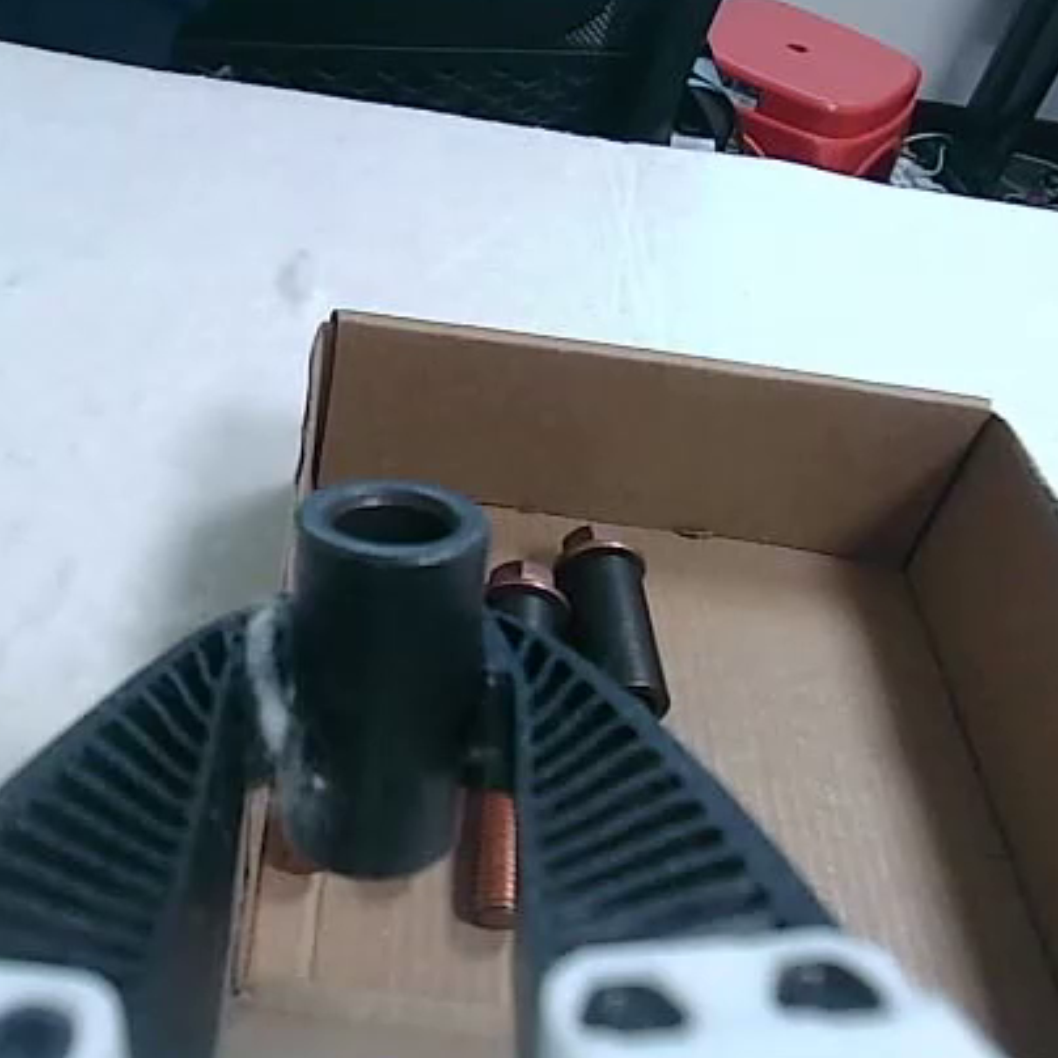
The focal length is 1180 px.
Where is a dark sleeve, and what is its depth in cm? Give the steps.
Position in the image: (386, 577)
Opposite edges: (367, 483), (367, 878)
Apparent span = 878 - 483 = 395 px
True span: about 4.1 cm
Depth = focal length * true span / apparent span = 1180 * 4.1 / 395 = 12.2 cm
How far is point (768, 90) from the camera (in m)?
1.369
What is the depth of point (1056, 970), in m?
0.226
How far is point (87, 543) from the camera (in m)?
0.267
